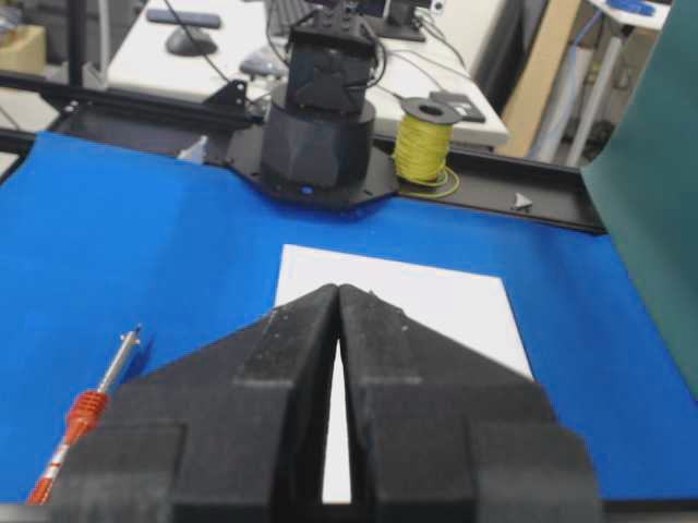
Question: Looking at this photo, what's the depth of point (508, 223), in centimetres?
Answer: Point (508, 223) is at a depth of 80.7 centimetres.

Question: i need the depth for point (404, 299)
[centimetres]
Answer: The range from the camera to point (404, 299) is 63.8 centimetres.

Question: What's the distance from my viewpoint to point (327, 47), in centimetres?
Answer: The depth of point (327, 47) is 65.1 centimetres.

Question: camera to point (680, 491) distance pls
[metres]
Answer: Along the camera's viewing axis, point (680, 491) is 0.496 metres out.

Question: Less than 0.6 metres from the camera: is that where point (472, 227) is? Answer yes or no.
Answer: no

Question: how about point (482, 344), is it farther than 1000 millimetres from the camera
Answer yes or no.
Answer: no

